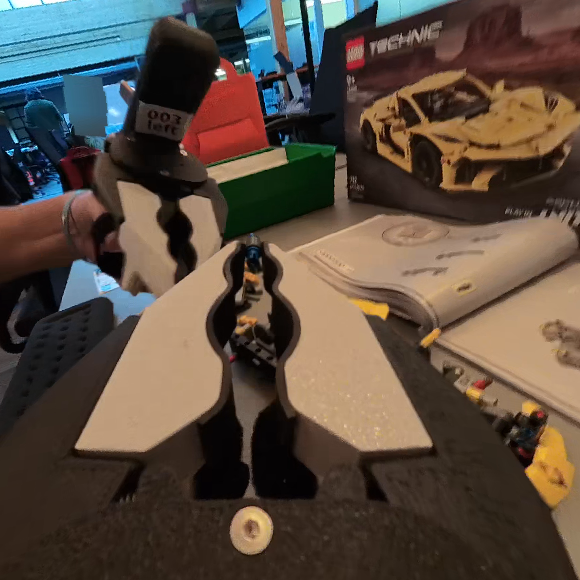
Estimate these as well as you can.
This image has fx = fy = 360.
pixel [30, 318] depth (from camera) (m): 0.891
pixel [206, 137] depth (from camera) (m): 1.063
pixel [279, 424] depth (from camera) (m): 0.264
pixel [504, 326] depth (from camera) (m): 0.322
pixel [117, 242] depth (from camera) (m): 0.215
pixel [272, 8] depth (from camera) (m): 4.473
